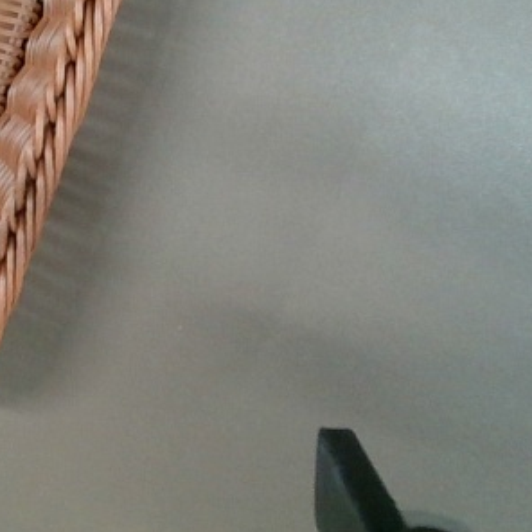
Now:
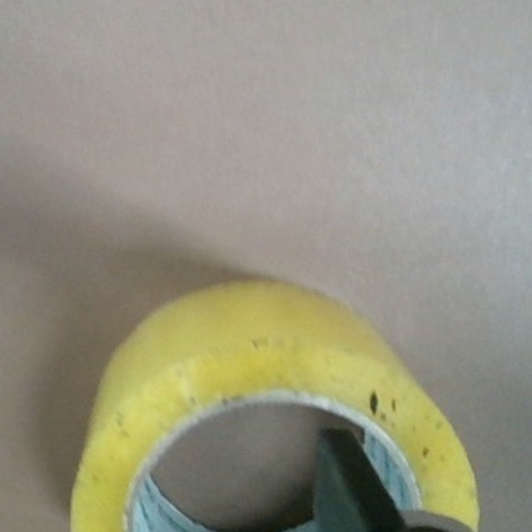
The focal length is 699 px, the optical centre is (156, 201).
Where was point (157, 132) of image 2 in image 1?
[434, 352]
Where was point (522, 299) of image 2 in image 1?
out of view
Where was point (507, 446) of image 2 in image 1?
out of view
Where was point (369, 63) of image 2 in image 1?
out of view
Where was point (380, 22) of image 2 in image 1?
out of view
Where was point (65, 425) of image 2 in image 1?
out of view
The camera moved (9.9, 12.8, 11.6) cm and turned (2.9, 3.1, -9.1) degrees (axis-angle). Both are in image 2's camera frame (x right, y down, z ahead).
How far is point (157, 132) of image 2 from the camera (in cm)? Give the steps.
In image 1: (434, 352)
Lens distortion: small
Corrected for the turn = (434, 352) rotated by (-2.9, -3.1, 9.1) degrees = (365, 425)
Disparity in y = 425 - 132 = 293 px
Pixels from centre = 425 - 201 = 224 px
Depth = (focal length * move down - pixels from centre * move ahead) / disparity = (699 * 12.8 - 224 * 11.6) / 293 = (8947.2 - 2598.4) / 293 = 6348.8 / 293 = 21.7 cm
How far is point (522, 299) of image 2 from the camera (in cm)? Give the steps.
In image 1: out of view, so can't triangulate
Depth ~ 22.1 cm
